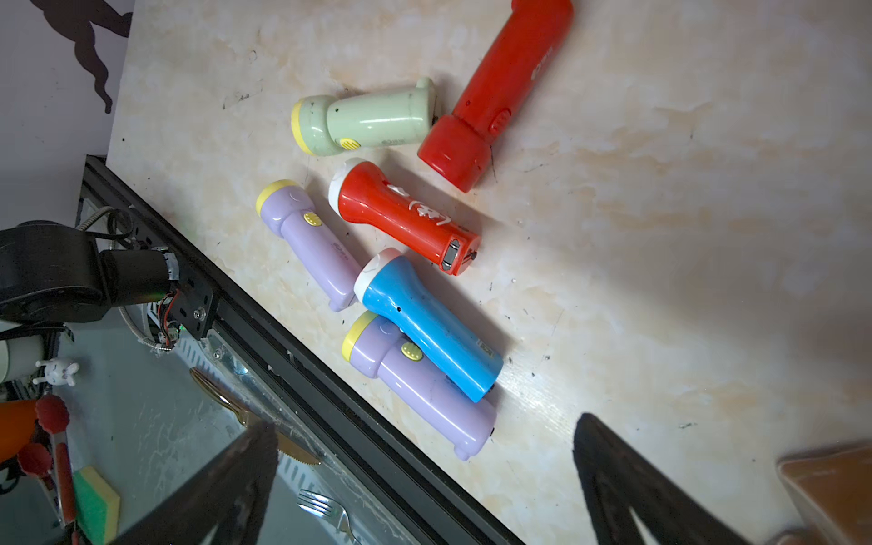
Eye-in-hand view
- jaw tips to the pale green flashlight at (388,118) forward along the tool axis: 7.2 in
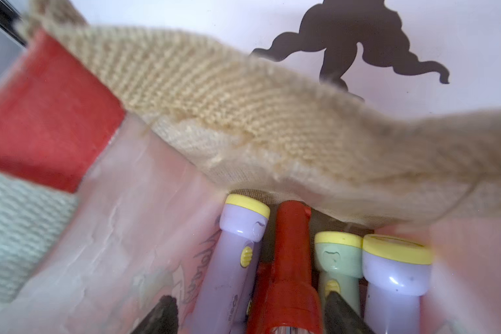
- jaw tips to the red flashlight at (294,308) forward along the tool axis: 1.5 in
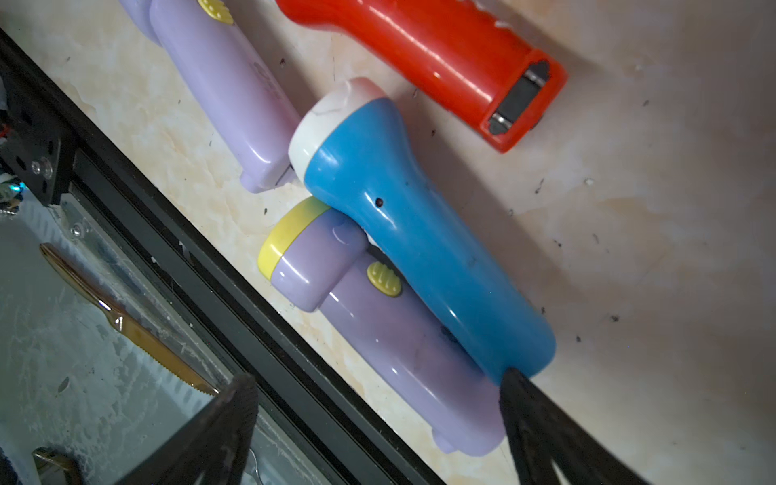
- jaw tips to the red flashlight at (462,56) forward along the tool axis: 1.4 in
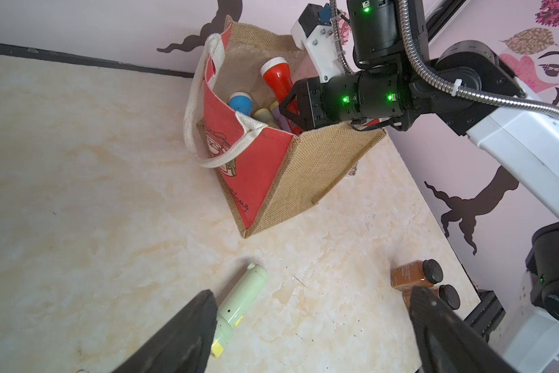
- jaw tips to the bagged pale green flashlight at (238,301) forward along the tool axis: 6.3 in
